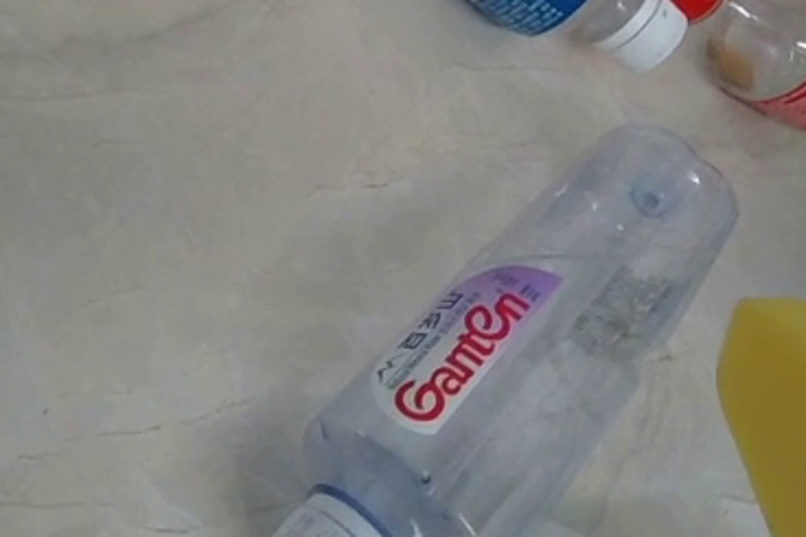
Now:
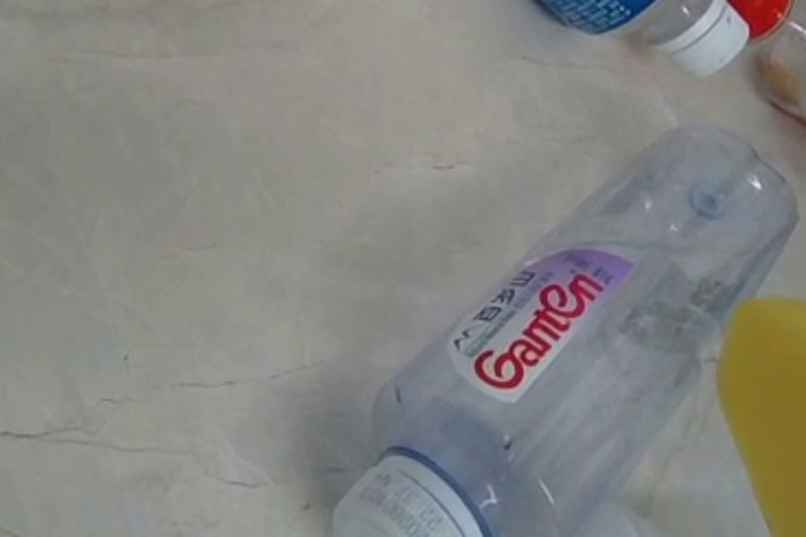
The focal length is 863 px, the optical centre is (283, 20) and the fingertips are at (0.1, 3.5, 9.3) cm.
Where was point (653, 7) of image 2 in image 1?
[586, 6]
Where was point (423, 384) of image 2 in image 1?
[347, 419]
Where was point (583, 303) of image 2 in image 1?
[509, 324]
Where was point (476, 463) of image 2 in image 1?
[396, 500]
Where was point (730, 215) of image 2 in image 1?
[673, 213]
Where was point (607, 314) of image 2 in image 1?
[534, 332]
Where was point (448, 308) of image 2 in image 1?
[387, 329]
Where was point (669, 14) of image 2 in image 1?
[604, 10]
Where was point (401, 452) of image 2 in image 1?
[325, 491]
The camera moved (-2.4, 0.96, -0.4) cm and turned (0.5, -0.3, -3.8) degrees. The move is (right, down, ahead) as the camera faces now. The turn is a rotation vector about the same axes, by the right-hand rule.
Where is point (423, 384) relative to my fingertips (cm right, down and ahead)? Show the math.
In image 1: (347, 419)
Lens distortion: small
With the camera's turn undone = (347, 419) rotated by (-0.5, 0.3, 3.8) degrees = (325, 432)
Parallax in x = 325 - 423 = -98 px
Pixels from centre = 325 - 283 = 42 px
Depth = (focal length * move right - pixels from centre * move ahead) / parallax = (863 * (-2.4) - 42 * (-0.4)) / (-98) = (-2071.2 - (-16.8)) / (-98) = -2054.4 / (-98) = 21.0 cm
Right of the camera = (x - centre x) * depth / focal length = (423 - 283) * 21.0 / 863 = 3.4 cm
Down from the camera = (y - centre y) * depth / focal length = (384 - 20) * 21.0 / 863 = 8.9 cm
From the fingertips = (right, down, depth) - fingertips = (3.4, 8.9, 21.0) - (0.1, 3.5, 9.3) = (3.3, 5.4, 11.7) cm
Between the fingers? no
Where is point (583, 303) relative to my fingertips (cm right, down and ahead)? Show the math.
In image 1: (509, 324)
Lens distortion: small
With the camera's turn undone = (509, 324) rotated by (-0.5, 0.3, 3.8) degrees = (494, 347)
Parallax in x = 494 - 583 = -89 px
Pixels from centre = 494 - 283 = 211 px
Depth = (focal length * move right - pixels from centre * move ahead) / parallax = (863 * (-2.4) - 211 * (-0.4)) / (-89) = (-2071.2 - (-84.4)) / (-89) = -1986.8 / (-89) = 22.3 cm
Right of the camera = (x - centre x) * depth / focal length = (583 - 283) * 22.3 / 863 = 7.8 cm
Down from the camera = (y - centre y) * depth / focal length = (303 - 20) * 22.3 / 863 = 7.3 cm
From the fingertips = (right, down, depth) - fingertips = (7.8, 7.3, 22.3) - (0.1, 3.5, 9.3) = (7.7, 3.8, 13.0) cm
Between the fingers? no
